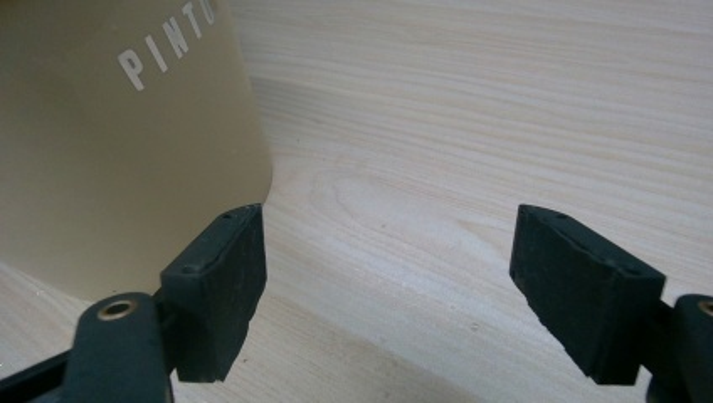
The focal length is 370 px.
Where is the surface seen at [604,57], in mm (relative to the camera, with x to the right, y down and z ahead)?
(170, -98, 248)

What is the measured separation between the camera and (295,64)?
0.945 ft

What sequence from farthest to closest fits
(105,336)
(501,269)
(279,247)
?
(279,247), (501,269), (105,336)

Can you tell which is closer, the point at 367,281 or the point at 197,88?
the point at 197,88

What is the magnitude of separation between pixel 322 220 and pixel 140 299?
123 millimetres

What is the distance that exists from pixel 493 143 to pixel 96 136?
18.4cm

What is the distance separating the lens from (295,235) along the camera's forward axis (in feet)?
0.593

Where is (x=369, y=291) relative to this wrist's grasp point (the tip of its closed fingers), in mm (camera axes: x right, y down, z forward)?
(-3, 32, 45)

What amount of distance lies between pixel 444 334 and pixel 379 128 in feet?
0.426

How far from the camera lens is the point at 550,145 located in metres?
0.201

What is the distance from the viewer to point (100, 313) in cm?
6.1

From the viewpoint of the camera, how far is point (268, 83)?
274mm

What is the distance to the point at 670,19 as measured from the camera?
26.9 cm

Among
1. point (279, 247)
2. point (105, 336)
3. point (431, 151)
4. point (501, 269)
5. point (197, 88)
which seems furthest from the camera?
point (431, 151)

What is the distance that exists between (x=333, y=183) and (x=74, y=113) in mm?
121

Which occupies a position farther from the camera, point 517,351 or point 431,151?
point 431,151

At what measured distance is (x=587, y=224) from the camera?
167mm

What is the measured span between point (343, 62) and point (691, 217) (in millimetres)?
229

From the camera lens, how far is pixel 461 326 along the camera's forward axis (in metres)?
0.144

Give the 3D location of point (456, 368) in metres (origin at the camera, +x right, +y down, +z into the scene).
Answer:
(0.037, 0.062, 0.134)

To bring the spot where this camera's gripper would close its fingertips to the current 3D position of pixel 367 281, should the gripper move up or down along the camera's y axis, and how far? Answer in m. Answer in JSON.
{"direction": "down", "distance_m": 0.029}

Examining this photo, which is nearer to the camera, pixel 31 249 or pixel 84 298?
pixel 31 249

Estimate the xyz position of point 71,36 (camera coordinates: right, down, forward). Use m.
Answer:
(-0.072, -0.042, 0.091)

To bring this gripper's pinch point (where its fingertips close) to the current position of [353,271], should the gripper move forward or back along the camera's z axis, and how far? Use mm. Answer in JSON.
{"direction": "forward", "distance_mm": 53}

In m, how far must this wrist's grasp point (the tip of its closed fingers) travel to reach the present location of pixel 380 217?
0.070

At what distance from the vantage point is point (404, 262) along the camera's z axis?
16.5 centimetres
